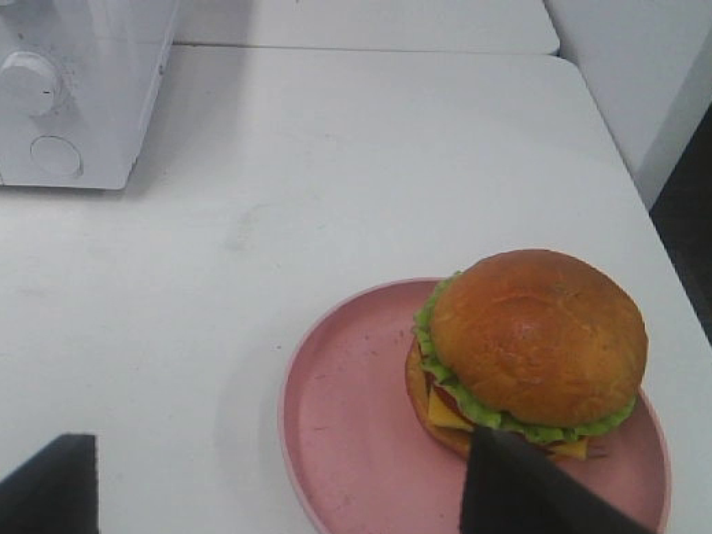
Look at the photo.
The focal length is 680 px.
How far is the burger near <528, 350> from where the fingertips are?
around 24.0 centimetres

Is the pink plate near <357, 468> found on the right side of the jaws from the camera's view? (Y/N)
Y

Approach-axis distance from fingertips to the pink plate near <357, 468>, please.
around 22.0 centimetres

